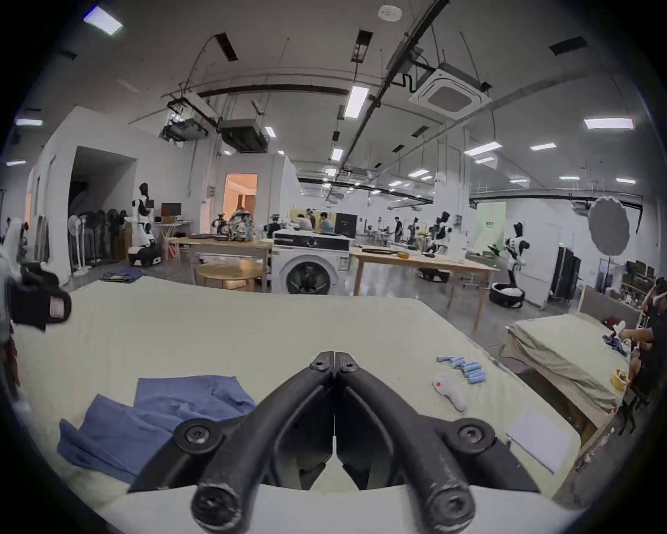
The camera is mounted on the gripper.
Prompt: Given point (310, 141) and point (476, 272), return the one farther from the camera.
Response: point (310, 141)

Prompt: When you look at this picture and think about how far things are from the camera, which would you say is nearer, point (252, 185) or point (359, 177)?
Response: point (252, 185)

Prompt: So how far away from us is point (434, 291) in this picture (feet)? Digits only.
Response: 10.9

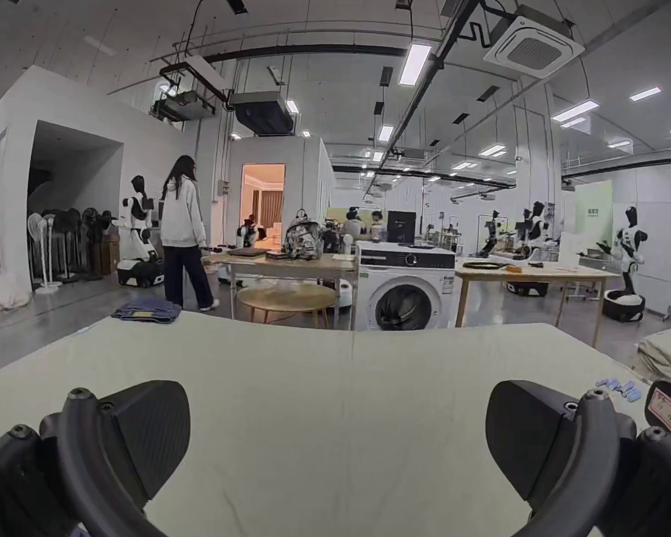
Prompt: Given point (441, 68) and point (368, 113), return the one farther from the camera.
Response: point (368, 113)

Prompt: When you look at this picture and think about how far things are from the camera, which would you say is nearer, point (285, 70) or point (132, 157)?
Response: point (132, 157)

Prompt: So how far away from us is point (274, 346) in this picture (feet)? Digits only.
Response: 2.9

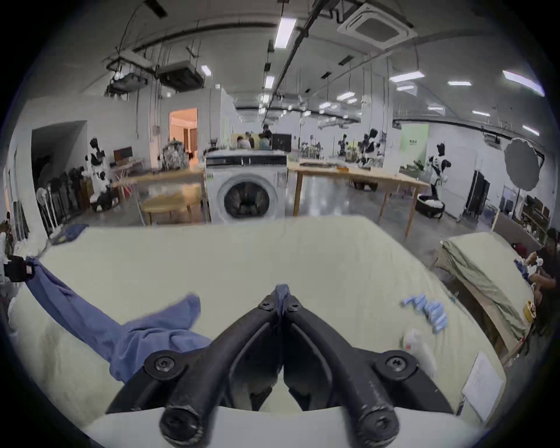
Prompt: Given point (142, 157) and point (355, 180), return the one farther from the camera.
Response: point (142, 157)

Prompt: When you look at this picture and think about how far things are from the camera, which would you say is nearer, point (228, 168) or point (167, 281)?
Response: point (167, 281)

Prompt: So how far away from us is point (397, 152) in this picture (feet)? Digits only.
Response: 4.5

